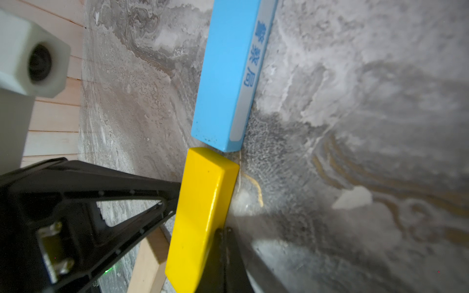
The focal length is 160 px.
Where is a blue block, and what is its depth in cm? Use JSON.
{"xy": [241, 18], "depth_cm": 7.1}
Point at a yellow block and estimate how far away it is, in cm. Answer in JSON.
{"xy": [210, 172], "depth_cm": 8.2}
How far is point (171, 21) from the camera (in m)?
0.131
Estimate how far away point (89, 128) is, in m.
0.313
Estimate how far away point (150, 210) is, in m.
0.108
